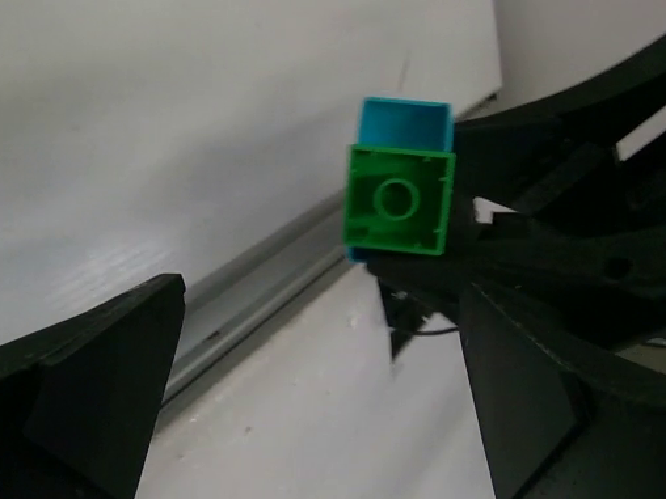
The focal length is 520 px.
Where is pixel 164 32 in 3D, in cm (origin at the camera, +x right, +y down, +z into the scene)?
(-9.6, -12.4, 28.8)

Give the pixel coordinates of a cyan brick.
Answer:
[404,122]

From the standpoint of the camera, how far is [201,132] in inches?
12.38

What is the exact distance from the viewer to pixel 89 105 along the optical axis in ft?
0.855

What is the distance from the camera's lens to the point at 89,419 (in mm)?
97

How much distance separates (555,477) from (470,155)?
5.92 inches

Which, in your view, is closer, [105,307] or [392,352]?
[105,307]

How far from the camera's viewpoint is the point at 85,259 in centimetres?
26.8

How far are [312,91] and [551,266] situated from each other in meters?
0.277

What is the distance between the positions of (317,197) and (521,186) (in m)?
0.204

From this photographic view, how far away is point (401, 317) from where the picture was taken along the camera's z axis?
49.3 cm

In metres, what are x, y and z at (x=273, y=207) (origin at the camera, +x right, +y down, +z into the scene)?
(-0.042, -0.030, 0.368)

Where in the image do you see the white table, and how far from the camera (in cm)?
(181, 71), 30.0 cm

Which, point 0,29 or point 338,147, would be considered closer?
point 0,29

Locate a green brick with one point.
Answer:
(400, 201)

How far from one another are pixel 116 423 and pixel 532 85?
2.312 feet

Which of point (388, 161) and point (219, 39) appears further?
point (219, 39)

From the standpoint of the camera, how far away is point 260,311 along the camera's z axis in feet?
1.250

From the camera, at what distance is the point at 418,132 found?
0.592 feet

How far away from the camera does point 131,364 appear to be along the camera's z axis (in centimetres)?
11.5
